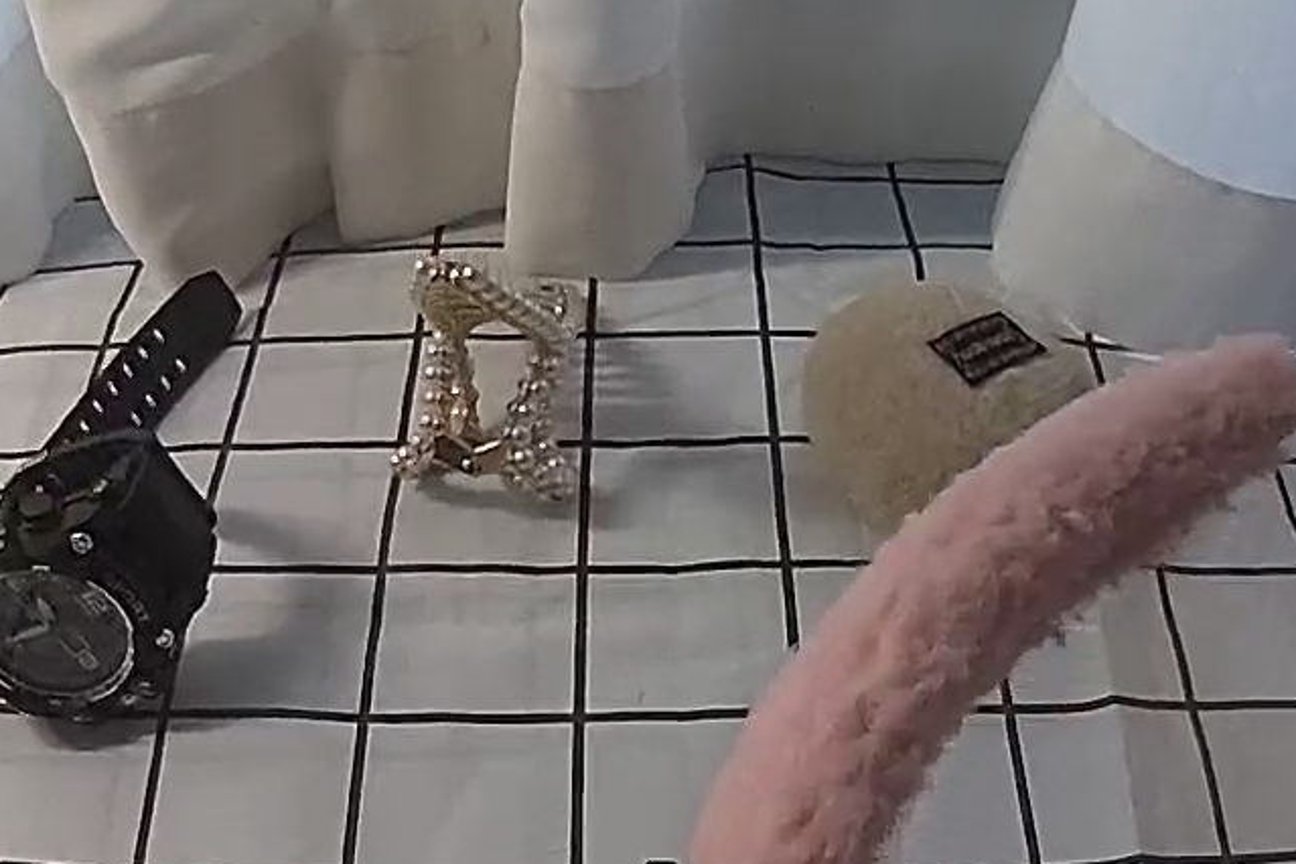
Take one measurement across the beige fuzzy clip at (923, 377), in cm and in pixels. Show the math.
Physical span ~ 5.8 cm
Endpoints: (812, 458), (1011, 315)
Apparent span = sqrt((1011 - 812)**2 + (458 - 315)**2) = 245 px
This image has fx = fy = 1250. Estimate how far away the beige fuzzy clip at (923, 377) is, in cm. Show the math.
Depth = focal length * physical span / apparent span = 1250 * 5.8 / 245 = 29.6 cm
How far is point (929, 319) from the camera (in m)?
0.281
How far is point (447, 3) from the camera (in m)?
0.284
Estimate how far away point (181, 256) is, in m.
0.315
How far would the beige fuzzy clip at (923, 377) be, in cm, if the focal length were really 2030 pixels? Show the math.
Depth = focal length * physical span / apparent span = 2030 * 5.8 / 245 = 48.1 cm
